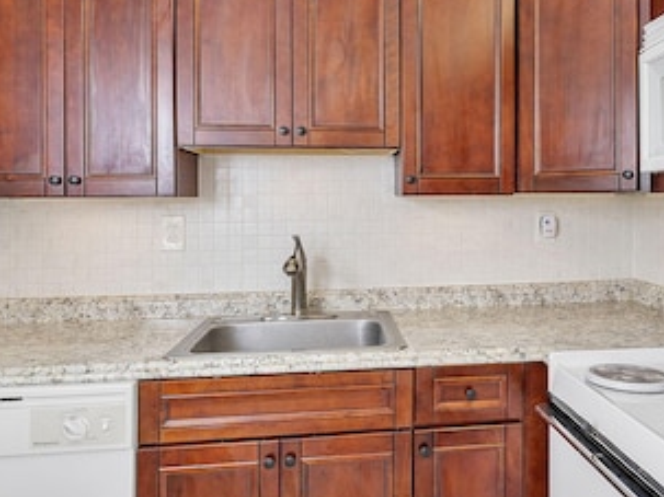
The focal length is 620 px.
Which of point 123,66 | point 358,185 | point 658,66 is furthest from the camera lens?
point 358,185

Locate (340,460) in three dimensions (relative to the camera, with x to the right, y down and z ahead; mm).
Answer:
(38, 575, 1787)

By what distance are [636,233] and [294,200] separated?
1347 mm

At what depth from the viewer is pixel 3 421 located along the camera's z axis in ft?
5.62

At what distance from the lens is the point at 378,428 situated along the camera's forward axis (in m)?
1.78

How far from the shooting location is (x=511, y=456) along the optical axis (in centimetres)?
179

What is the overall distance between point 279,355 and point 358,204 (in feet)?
2.55

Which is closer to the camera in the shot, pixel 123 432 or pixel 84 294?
pixel 123 432

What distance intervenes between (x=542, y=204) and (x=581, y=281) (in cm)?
35

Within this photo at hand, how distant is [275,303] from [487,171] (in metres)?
0.90

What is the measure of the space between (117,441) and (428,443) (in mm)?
805

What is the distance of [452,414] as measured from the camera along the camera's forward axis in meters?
1.78

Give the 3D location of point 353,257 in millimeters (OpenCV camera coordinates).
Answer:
(95, 27, 2361)

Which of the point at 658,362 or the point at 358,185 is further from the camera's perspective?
the point at 358,185

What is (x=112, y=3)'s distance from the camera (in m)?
1.95

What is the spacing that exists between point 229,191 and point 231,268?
0.28 meters

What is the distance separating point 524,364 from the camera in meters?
1.77

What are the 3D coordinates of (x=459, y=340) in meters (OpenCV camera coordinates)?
(0.39, 0.27, 1.86)

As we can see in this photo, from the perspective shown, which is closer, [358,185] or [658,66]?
[658,66]

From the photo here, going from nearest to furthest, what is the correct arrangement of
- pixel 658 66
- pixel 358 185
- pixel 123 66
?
pixel 658 66 → pixel 123 66 → pixel 358 185

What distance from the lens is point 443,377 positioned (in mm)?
1778

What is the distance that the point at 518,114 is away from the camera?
2013mm

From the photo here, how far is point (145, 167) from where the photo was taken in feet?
6.56
